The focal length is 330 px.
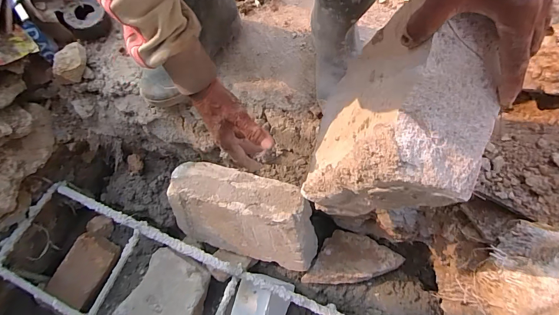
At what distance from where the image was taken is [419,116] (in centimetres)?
31.6

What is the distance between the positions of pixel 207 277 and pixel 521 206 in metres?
0.673

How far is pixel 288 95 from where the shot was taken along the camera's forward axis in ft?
2.219

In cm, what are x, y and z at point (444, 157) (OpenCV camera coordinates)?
(15.6, 0.0, 31.5)

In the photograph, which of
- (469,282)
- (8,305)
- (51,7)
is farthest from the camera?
(8,305)

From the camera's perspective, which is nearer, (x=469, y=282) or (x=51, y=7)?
(x=469, y=282)

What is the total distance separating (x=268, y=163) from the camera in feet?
2.413

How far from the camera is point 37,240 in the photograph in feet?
2.629

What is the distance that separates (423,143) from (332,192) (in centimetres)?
13.6

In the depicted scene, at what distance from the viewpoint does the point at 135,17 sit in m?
0.371

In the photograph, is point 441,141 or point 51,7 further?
point 51,7

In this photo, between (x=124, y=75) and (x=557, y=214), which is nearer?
(x=557, y=214)

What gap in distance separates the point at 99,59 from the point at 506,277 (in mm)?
877

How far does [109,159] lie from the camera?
873 mm

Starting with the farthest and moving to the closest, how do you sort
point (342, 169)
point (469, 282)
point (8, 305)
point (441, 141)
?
point (8, 305) > point (469, 282) > point (342, 169) > point (441, 141)

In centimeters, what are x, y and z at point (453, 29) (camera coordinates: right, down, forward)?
(15.0, -11.1, 28.9)

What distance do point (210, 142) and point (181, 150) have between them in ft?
0.359

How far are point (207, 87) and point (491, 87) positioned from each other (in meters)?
0.321

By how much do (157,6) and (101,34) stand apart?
1.578 ft

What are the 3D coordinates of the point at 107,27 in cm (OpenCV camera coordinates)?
(-39.2, -29.6, 76.2)

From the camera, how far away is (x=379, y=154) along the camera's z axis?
30.5cm

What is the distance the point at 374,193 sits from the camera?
35.4 centimetres

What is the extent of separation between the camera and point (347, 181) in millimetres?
373
